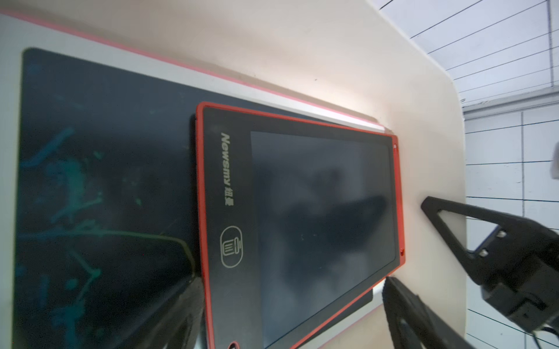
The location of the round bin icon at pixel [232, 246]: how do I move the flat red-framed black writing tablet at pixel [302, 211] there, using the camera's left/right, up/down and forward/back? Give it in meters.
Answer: Left by 0.041 m, down by 0.013 m, back by 0.031 m
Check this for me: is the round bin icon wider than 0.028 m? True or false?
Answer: False
